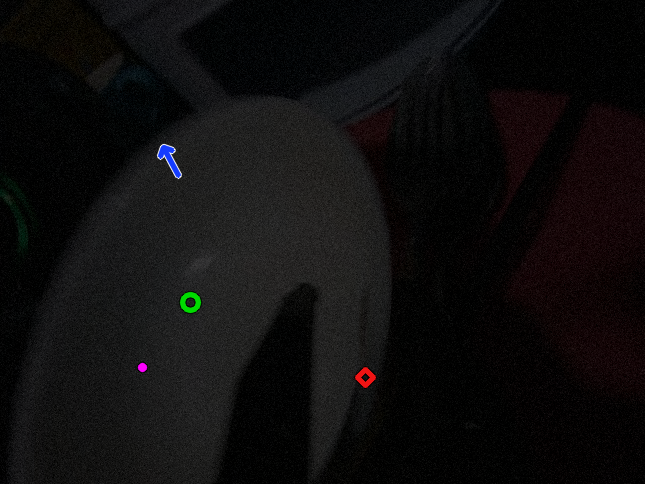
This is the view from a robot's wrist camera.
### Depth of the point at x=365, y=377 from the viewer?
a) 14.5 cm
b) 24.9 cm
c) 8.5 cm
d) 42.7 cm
c

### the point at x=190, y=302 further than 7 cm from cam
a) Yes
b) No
a

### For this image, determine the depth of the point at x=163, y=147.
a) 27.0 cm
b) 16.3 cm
b

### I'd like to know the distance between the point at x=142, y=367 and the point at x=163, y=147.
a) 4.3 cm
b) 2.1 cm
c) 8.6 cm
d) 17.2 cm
c

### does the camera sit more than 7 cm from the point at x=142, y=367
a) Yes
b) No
a

